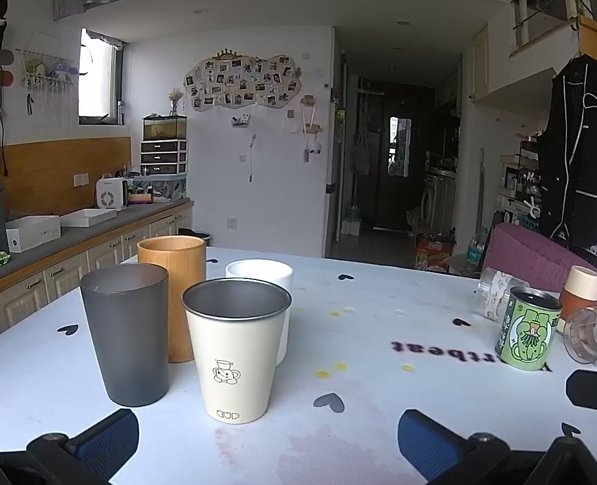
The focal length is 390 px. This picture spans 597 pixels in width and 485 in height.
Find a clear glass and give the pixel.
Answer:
(493,292)

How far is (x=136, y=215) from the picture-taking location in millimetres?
2333

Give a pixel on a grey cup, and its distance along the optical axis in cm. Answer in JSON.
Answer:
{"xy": [126, 332], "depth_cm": 27.7}

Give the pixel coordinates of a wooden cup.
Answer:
(173, 296)

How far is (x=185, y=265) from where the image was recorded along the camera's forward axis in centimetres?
35.8

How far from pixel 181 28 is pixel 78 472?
3222 millimetres

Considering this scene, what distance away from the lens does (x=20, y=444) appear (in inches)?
8.89

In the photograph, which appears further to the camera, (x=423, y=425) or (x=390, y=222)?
(x=390, y=222)

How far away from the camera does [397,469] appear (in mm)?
251

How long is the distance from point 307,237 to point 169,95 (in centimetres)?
162.3

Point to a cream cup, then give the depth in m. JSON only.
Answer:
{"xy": [236, 350], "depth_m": 0.265}

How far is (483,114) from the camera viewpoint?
8.297 ft

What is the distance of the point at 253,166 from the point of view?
9.789 ft

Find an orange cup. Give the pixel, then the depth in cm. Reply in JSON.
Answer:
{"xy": [580, 291], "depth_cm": 49.1}

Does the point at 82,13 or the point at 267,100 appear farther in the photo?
the point at 267,100

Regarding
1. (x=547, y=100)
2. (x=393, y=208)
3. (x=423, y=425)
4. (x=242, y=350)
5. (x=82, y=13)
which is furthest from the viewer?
(x=393, y=208)

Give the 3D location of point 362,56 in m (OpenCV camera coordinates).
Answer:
(0.616, -1.798, 3.426)

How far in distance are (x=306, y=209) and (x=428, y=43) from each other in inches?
67.04

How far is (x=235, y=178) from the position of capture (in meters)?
3.022

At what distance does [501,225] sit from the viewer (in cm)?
150.3

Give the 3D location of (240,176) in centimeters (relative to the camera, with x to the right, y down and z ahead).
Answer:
(-43.7, -52.1, 301.5)

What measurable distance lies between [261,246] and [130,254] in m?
1.126

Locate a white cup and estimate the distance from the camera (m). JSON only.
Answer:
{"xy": [260, 287], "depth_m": 0.312}
